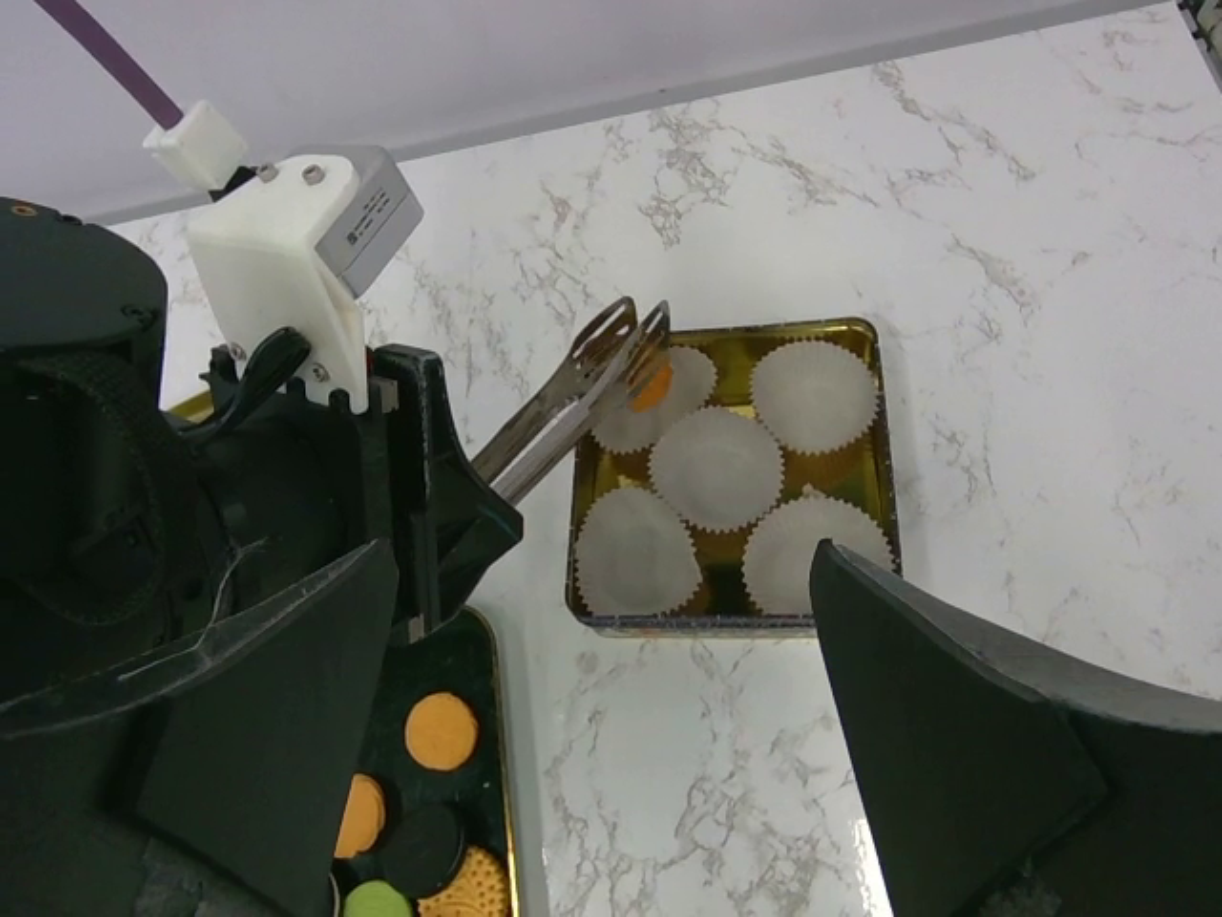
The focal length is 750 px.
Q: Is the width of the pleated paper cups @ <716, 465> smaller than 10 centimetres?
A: Yes
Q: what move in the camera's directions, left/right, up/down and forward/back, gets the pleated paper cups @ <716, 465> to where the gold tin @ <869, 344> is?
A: Right 8.6 centimetres, up 6.8 centimetres, back 0.2 centimetres
